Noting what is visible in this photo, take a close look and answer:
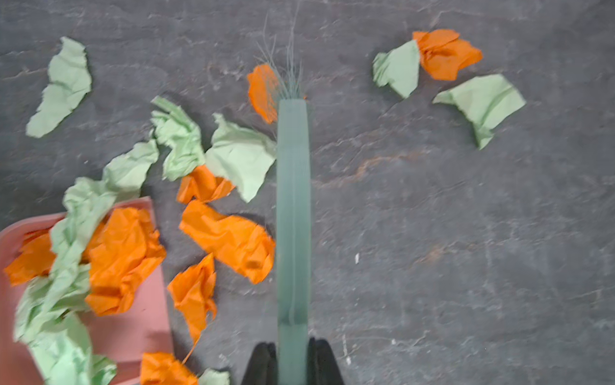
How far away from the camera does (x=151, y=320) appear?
0.300 m

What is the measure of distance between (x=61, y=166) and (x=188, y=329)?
18.7cm

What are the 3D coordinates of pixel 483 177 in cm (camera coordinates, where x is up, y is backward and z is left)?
(1.8, -38.3, -19.8)

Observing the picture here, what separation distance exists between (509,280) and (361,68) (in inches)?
10.60

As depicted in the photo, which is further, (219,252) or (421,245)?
(421,245)

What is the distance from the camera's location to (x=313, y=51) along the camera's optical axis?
363mm

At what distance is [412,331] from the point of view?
34.5 cm

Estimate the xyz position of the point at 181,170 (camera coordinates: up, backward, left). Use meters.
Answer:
(0.021, -0.311, 0.123)

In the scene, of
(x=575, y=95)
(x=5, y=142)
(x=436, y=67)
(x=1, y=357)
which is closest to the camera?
(x=1, y=357)

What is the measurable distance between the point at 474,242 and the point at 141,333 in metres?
0.344

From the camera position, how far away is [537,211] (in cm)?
39.1

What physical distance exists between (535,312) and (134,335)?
40.6cm

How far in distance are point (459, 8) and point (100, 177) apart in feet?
1.473

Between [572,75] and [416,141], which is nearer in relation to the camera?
[416,141]

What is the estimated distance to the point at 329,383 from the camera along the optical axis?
0.253 feet

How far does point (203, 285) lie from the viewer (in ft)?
1.005

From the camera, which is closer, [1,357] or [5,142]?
[1,357]

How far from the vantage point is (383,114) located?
0.370m

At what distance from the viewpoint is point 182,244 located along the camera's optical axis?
1.031ft

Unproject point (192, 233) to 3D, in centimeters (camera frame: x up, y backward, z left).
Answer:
(-3.6, -30.8, 10.9)

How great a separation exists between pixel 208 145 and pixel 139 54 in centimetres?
11.6

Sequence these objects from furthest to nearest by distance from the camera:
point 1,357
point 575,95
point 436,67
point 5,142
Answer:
point 575,95 → point 436,67 → point 5,142 → point 1,357

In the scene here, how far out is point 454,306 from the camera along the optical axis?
357 millimetres
